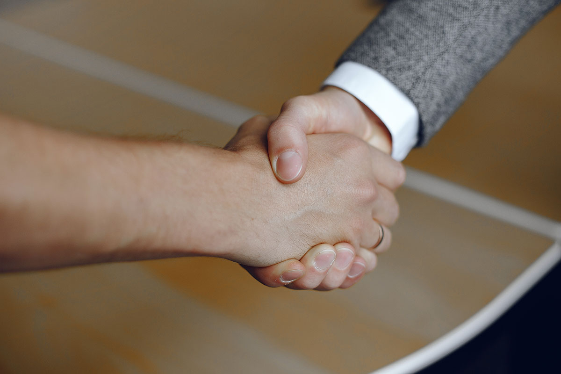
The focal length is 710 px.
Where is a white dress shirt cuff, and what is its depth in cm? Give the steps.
Pixel: (380, 103)
Edges: (342, 63), (416, 143)
Apparent span = √((416 − 342)² + (143 − 63)²) = 109 px
True span ≈ 8.0 cm
Distance from the camera = focal length × true span / apparent span = 710 × 8.0 / 109 = 52.1 cm
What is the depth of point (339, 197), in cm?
45.8
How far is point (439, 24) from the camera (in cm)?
51.6
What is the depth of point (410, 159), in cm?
55.4
